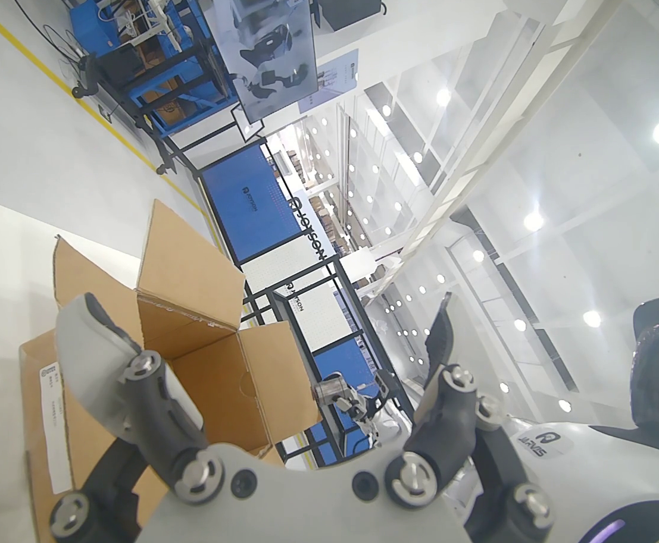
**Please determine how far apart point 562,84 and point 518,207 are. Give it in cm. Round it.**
Approximately 182 cm.

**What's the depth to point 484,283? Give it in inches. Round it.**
230 in from the camera.

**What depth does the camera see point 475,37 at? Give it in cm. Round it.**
The camera is 417 cm from point 475,37.

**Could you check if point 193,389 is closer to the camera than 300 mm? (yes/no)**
No.

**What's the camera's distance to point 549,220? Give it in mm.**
4557 mm from the camera.

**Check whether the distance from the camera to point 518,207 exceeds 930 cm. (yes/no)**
No.

